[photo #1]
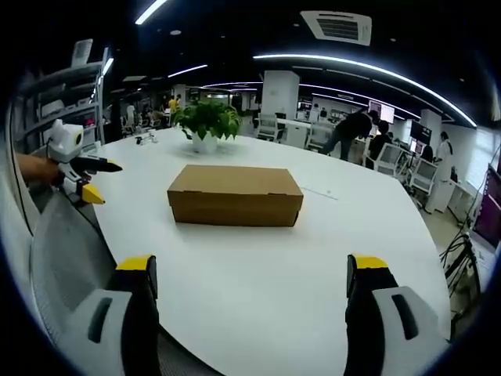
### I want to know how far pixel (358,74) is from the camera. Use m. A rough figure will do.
3.3 m

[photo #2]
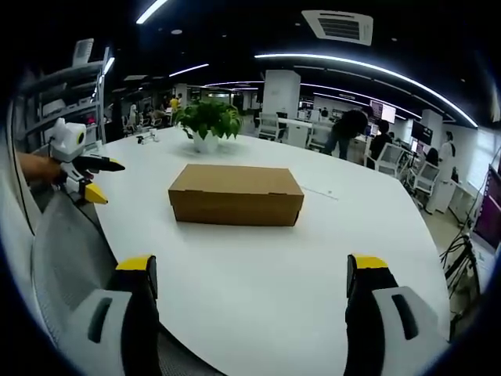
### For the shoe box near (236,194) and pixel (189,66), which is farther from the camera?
pixel (189,66)

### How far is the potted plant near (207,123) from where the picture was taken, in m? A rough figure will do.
0.8 m

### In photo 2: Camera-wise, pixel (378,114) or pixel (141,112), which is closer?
pixel (378,114)

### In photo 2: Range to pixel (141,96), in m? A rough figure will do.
4.6 m

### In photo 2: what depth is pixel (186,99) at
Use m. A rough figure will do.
5.7 m

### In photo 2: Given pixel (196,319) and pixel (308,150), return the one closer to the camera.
pixel (196,319)

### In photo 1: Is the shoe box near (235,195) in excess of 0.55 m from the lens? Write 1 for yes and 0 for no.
0

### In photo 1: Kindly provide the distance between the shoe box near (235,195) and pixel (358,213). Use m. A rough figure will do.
0.4 m

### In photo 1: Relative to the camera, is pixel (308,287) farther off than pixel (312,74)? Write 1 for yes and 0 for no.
0

